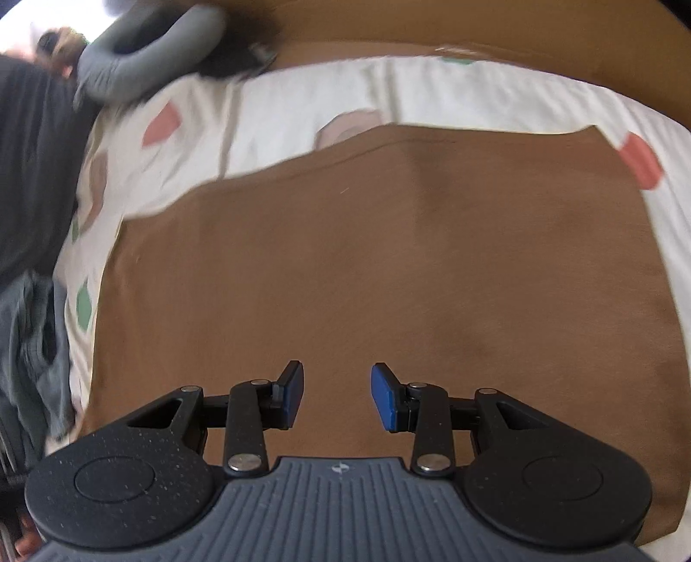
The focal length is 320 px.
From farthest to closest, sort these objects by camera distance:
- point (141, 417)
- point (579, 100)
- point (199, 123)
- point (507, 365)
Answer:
point (199, 123), point (579, 100), point (507, 365), point (141, 417)

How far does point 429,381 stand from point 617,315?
0.469ft

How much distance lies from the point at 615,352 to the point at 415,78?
0.333 m

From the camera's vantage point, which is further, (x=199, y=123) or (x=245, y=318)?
(x=199, y=123)

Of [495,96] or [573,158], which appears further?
[495,96]

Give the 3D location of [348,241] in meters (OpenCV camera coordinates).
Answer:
(0.003, -0.043, 0.248)

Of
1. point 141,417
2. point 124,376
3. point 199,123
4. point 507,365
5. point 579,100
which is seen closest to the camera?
point 141,417

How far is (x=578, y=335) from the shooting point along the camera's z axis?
6.64 inches

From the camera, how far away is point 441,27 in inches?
11.77

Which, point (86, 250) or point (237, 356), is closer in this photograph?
point (237, 356)

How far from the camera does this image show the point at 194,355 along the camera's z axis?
26.9 cm

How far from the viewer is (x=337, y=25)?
14.80 inches

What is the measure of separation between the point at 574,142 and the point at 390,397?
0.895 ft

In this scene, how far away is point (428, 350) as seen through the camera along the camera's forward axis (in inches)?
7.87

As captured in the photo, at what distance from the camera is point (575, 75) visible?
0.235m

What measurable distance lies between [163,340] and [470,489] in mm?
318

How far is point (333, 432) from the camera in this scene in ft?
0.674

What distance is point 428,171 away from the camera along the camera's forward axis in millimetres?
240

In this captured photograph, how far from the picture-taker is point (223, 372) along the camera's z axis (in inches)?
9.89

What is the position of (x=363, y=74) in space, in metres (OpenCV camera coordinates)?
(0.023, -0.264, 0.320)

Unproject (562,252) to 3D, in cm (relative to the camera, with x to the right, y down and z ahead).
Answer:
(15.2, -3.0, 18.6)

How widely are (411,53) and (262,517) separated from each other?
47.6cm

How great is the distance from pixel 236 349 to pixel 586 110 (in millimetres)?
405
